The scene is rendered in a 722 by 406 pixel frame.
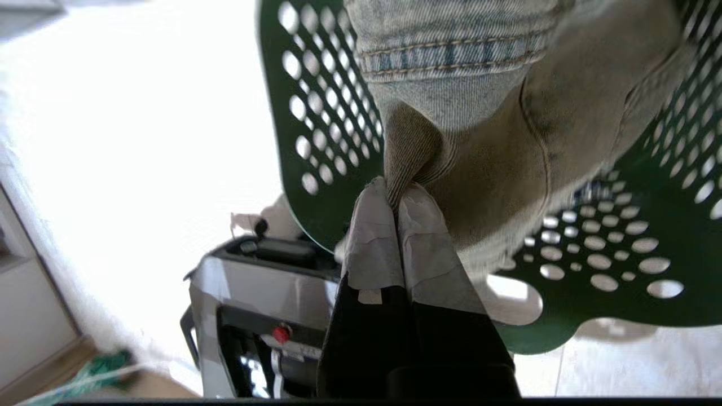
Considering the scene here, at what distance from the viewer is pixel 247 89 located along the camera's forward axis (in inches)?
27.16

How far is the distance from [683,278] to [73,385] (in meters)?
1.831

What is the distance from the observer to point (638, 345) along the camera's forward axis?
0.549 m

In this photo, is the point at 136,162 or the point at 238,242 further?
the point at 136,162

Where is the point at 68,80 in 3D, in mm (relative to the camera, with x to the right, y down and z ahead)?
(-729, -307, 898)

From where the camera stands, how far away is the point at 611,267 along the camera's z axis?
0.312 metres

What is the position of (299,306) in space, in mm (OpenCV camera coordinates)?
(-87, 140, 501)

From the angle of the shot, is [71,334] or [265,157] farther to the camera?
[71,334]

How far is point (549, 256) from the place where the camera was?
33.5 centimetres

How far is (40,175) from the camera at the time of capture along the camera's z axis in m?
1.155

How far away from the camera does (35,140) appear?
1.078 metres

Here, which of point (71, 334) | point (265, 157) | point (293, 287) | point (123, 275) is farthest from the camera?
point (71, 334)

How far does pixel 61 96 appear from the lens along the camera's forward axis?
937 millimetres

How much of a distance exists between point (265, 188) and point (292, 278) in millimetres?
338

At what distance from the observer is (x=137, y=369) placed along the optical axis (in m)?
1.460

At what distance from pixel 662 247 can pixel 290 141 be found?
1.130ft

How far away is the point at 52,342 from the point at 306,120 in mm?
1847

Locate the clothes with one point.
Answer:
(479, 141)
